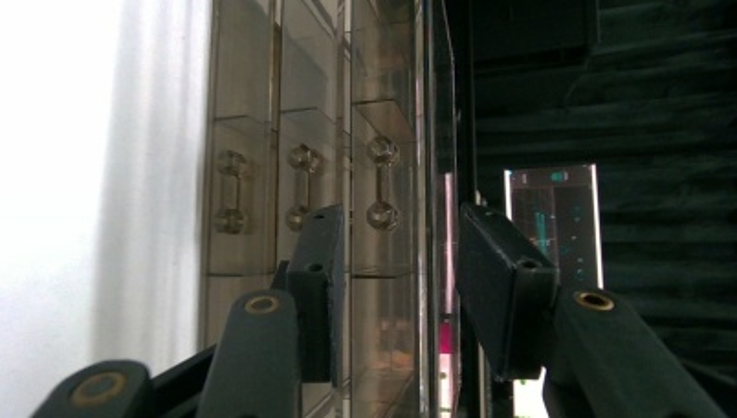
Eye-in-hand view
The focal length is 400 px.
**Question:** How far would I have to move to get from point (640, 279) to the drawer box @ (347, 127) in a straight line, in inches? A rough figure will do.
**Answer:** about 83 in

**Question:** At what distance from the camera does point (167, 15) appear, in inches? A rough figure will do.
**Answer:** about 7 in

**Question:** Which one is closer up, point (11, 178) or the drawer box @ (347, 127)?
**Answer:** point (11, 178)

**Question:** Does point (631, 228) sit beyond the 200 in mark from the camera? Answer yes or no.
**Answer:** no

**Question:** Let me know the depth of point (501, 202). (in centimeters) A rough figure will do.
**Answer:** about 186 cm

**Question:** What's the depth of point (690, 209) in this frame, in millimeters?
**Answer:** about 1799 mm

